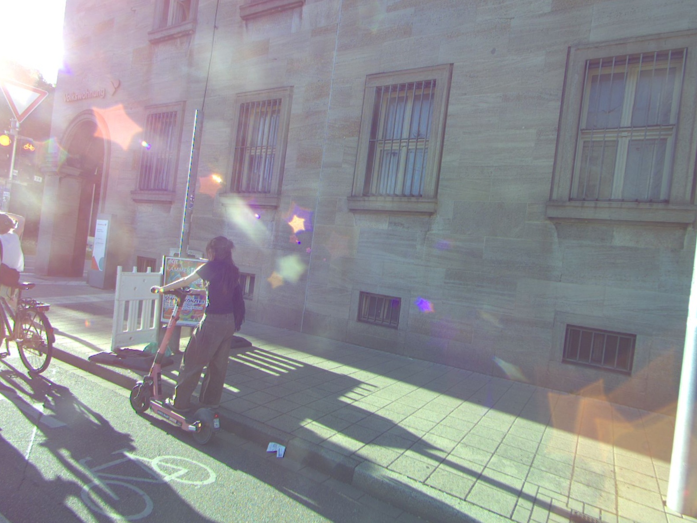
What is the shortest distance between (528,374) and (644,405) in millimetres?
1391

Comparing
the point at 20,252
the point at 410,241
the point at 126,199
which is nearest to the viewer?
the point at 20,252

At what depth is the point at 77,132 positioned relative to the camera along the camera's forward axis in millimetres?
13350

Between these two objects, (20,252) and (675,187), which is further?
(675,187)

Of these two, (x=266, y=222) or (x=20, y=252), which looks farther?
(x=266, y=222)

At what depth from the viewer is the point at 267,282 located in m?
8.86

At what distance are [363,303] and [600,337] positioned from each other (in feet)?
12.2

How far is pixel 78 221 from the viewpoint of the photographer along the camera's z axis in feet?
46.8

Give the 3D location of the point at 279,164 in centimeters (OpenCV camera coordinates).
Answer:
(-144, -192, 891)

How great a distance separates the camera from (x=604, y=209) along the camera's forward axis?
586 centimetres

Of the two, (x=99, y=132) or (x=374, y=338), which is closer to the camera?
(x=374, y=338)

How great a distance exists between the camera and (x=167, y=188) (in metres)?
10.7

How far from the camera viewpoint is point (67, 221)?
1378 centimetres

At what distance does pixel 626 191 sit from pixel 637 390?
250cm

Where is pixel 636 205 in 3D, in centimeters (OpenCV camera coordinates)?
(373, -70, 568)

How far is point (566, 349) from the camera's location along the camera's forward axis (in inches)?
243

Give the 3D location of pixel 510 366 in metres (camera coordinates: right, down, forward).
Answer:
(2.40, 1.49, 6.37)

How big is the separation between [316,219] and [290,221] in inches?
25.2

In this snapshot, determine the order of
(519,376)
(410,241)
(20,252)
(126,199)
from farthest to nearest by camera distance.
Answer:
1. (126,199)
2. (410,241)
3. (519,376)
4. (20,252)

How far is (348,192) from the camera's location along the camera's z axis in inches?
317

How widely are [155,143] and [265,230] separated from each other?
4.46 m

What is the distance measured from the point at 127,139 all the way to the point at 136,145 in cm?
48

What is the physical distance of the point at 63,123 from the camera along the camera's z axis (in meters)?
13.6
